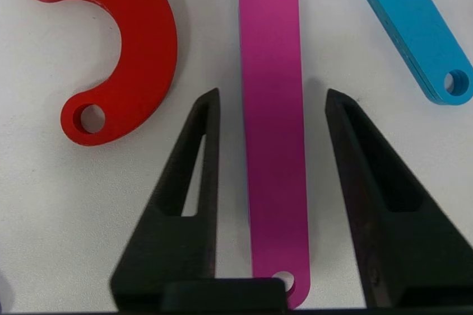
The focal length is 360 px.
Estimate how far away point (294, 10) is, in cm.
12.1
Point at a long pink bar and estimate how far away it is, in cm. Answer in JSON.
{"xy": [272, 101], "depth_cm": 12.1}
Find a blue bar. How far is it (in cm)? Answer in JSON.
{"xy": [400, 6], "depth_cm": 13.0}
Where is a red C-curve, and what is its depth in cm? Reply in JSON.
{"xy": [128, 41], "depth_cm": 11.8}
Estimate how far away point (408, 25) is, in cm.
13.1
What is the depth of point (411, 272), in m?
0.065
